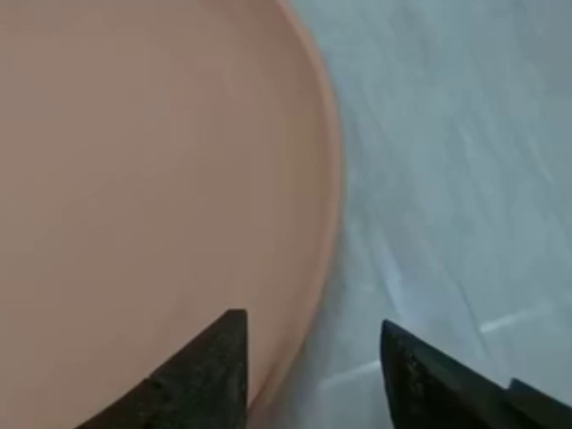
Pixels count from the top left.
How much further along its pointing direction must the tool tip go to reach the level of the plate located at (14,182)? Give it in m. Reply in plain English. The forward distance from the fingertips along the gripper's pointing direction to the plate located at (14,182) is 0.066 m.
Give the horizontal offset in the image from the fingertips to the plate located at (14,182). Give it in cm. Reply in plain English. The horizontal offset in the image from the tool tip to the plate located at (14,182) is 8.4 cm left.
